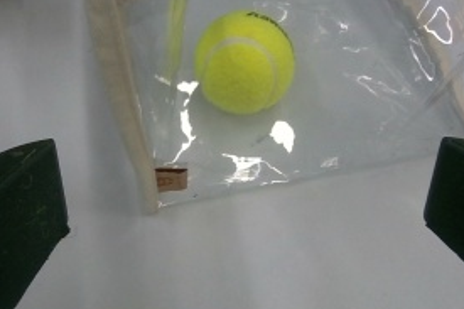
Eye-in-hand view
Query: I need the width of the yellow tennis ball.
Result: 6.2 cm.
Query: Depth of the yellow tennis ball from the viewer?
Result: 21.6 cm.
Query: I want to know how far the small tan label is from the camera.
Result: 20.2 cm.
